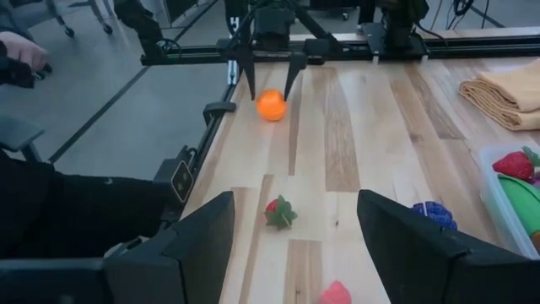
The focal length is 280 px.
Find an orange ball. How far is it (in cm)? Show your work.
Location: (271, 100)
Edges: (271, 89), (271, 121)
Apparent span = 121 - 89 = 32 px
True span: about 5.6 cm
Depth = focal length * true span / apparent span = 280 * 5.6 / 32 = 49.0 cm
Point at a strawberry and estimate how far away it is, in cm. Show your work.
Location: (515, 165)
Edges: (510, 176), (518, 151)
Apparent span = sqrt((518 - 510)^2 + (176 - 151)^2) = 26 px
True span: about 3.1 cm
Depth = focal length * true span / apparent span = 280 * 3.1 / 26 = 33.4 cm
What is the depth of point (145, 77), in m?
2.72
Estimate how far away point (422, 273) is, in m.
0.07
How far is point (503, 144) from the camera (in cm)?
40.8
